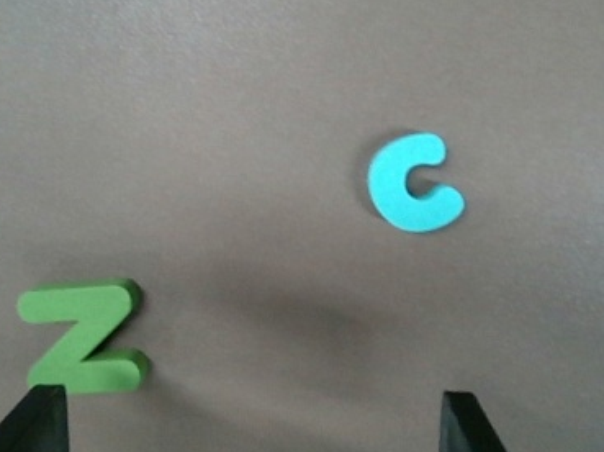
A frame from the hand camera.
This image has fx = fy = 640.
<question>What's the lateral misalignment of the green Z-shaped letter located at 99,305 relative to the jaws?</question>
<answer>Left by 4.2 cm</answer>
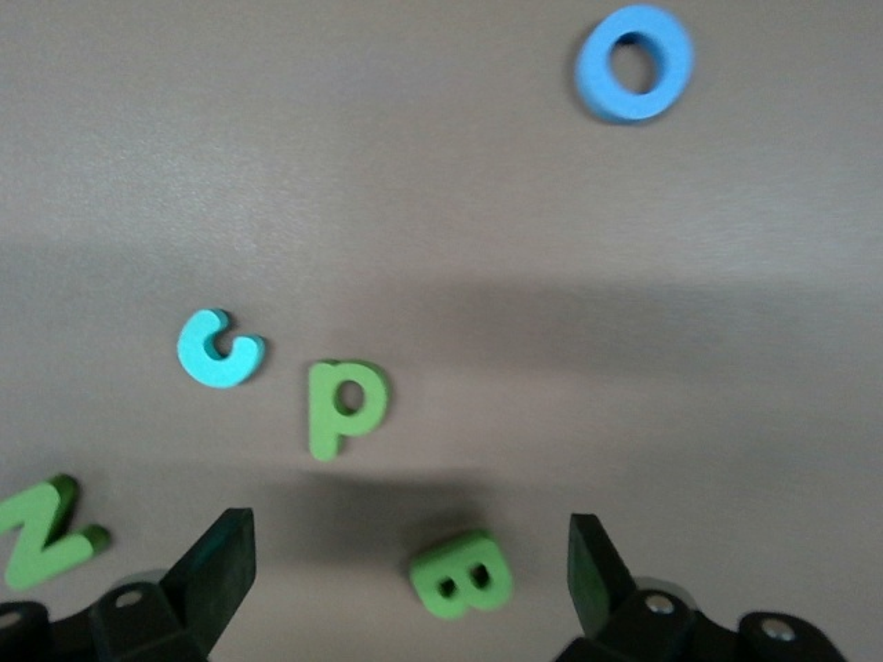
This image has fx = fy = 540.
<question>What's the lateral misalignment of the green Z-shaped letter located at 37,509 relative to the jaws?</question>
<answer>Left by 12.4 cm</answer>
